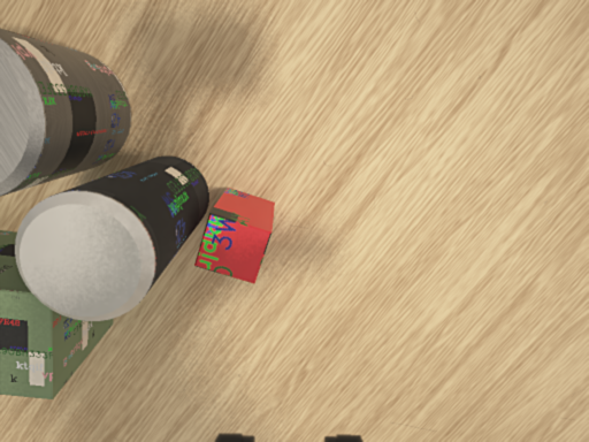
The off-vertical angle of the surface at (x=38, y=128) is 43 degrees.
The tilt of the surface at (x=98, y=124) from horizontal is 90 degrees.
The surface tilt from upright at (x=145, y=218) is 1 degree.
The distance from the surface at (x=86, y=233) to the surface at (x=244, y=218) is 9 centimeters.
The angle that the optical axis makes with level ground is 75 degrees.
